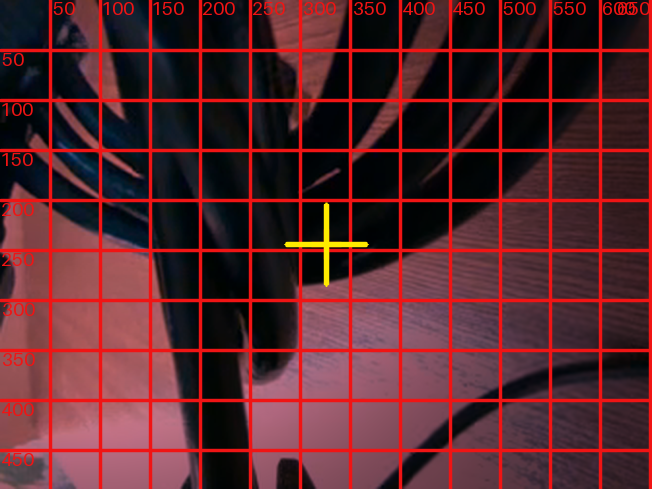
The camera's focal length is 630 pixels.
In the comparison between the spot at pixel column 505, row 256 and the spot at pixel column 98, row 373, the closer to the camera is the spot at pixel column 505, row 256.
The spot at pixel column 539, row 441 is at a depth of 21.3 cm.
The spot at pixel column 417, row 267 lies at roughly 25.0 cm from the camera.
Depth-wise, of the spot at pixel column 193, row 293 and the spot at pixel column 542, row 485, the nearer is the spot at pixel column 193, row 293.
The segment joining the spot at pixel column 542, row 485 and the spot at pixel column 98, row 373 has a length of 43.7 cm.
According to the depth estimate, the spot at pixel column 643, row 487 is 18.9 cm from the camera.
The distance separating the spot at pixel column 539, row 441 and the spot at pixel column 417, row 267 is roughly 7.5 cm.
